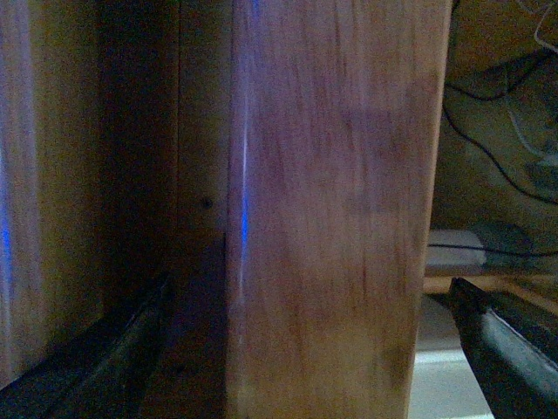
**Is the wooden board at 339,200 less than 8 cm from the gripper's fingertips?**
yep

